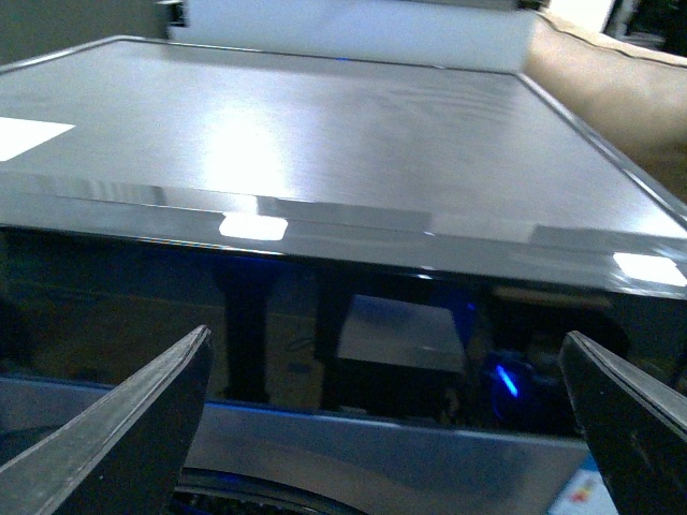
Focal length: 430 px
**what depth is the washing machine near (321, 119) at**
37.4cm

**From the wrist camera view, is the washing machine near (321, 119) on the gripper's left side? Write 1 for yes and 0 for no.**
1

